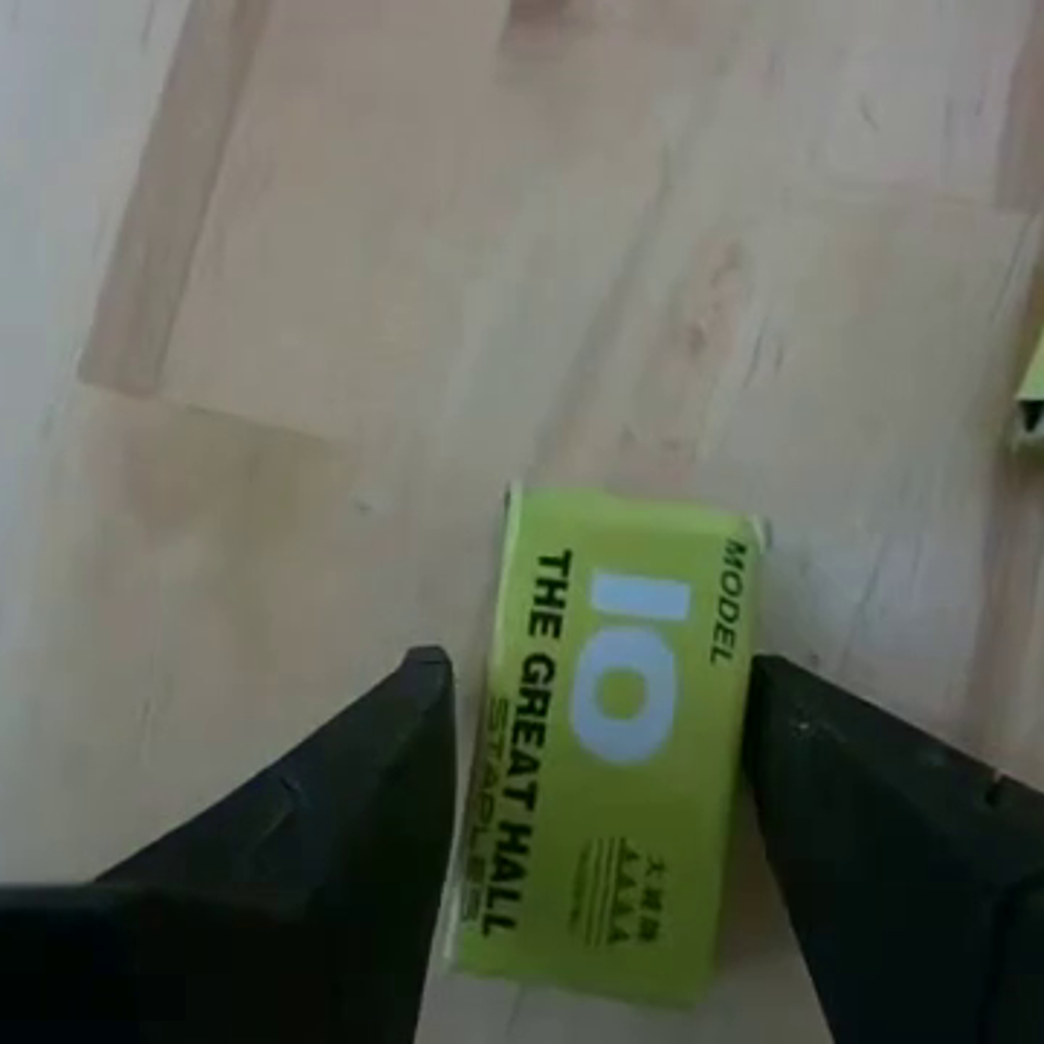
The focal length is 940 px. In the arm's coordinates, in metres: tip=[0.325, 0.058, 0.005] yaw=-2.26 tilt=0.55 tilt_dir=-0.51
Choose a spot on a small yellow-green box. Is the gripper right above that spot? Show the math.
Small yellow-green box: pixel (604, 738)
Spot straight below the gripper: (605, 694)
Offset right in the image ≈ 0.000 m
Offset up in the image ≈ -0.005 m
Image right, in the arm's axes = (cos(yaw), sin(yaw)) = (cos(-2.26), sin(-2.26)) = (-0.636, -0.772)
Image up, in the arm's axes = (-sin(yaw), cos(yaw)) = (0.772, -0.636)
Move = offset right * image right + offset up * image up = 0.000 * (-0.636, -0.772) + (-0.005) * (0.772, -0.636) = (-0.004, 0.003) m
Target = tip + move = (0.325, 0.058) + (-0.004, 0.003) = (0.321, 0.061) m
Length of the move = sqrt((-0.004)^2 + 0.003^2) = 0.005 m
Lined up (within 0.02 m)? 0.005 < 0.02, so yes
